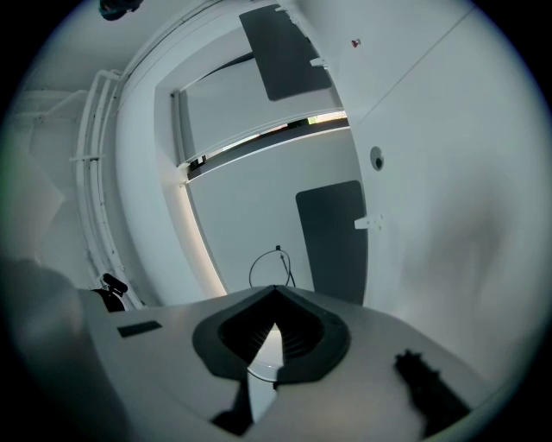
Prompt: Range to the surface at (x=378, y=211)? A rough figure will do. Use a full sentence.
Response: Looking through the camera, the surface at (x=378, y=211) is about 36 centimeters away.

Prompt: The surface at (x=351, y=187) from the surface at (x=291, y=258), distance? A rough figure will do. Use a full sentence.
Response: Going straight from the surface at (x=351, y=187) to the surface at (x=291, y=258) covers 50 centimeters.

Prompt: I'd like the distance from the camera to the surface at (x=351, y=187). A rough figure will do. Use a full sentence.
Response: The surface at (x=351, y=187) lies at roughly 41 centimeters from the camera.

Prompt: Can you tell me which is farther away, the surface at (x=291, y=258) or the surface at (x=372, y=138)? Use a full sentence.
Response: Measured from the camera, the farther of the surface at (x=291, y=258) and the surface at (x=372, y=138) is the surface at (x=291, y=258).

